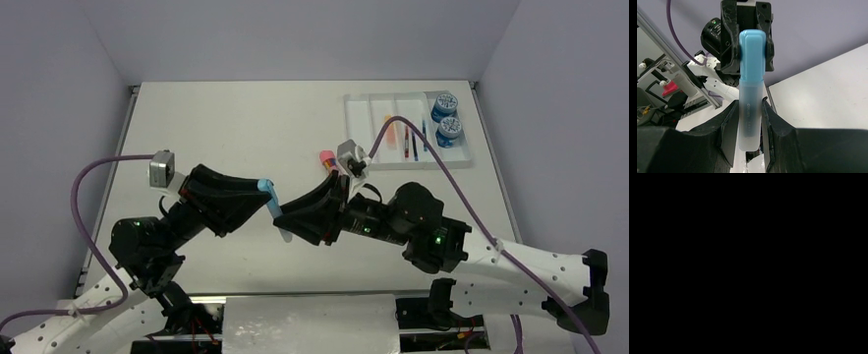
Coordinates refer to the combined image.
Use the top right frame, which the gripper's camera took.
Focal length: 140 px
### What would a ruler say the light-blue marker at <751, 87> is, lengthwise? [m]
0.123 m

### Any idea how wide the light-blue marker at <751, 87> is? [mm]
22 mm

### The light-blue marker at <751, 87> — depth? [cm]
13.2 cm

